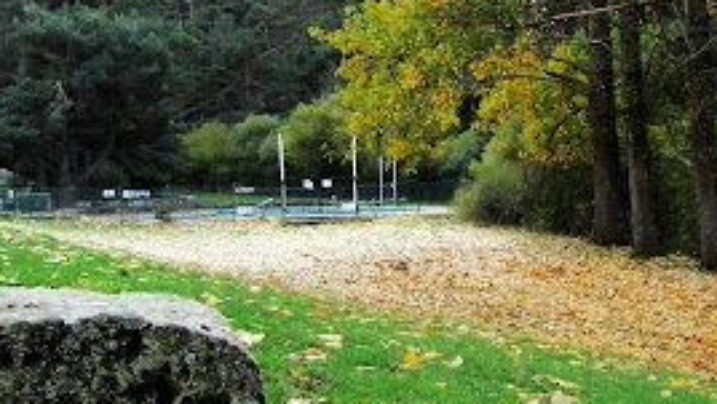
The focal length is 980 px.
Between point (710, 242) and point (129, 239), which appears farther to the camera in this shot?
point (129, 239)

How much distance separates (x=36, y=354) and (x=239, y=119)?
5757cm

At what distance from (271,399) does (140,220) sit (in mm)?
27272

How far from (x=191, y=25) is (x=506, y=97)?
47.0 meters

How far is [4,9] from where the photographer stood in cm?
5065

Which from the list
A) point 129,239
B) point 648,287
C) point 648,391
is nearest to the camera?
point 648,391

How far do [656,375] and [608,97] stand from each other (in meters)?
12.4

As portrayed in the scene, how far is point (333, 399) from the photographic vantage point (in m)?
5.61

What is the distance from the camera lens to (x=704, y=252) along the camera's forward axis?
16.9m

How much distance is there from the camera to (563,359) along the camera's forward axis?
8332 mm

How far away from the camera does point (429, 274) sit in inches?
598

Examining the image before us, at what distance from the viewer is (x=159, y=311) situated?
3584mm

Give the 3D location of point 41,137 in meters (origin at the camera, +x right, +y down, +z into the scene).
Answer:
(-13.77, -2.90, 45.34)

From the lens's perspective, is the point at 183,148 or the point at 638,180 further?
the point at 183,148

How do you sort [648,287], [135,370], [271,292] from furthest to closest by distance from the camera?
[648,287] → [271,292] → [135,370]

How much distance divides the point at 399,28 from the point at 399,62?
68cm

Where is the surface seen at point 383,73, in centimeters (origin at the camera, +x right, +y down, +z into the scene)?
(45, -214, 1630)

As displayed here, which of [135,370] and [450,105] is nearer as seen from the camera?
[135,370]

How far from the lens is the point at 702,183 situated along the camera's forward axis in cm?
1683

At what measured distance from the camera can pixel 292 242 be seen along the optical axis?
2209 cm

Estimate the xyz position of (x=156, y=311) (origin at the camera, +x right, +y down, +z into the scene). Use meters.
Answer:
(-0.69, 0.38, 3.58)

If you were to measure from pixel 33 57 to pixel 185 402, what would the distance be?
1814 inches

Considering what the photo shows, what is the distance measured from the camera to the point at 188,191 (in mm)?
53234
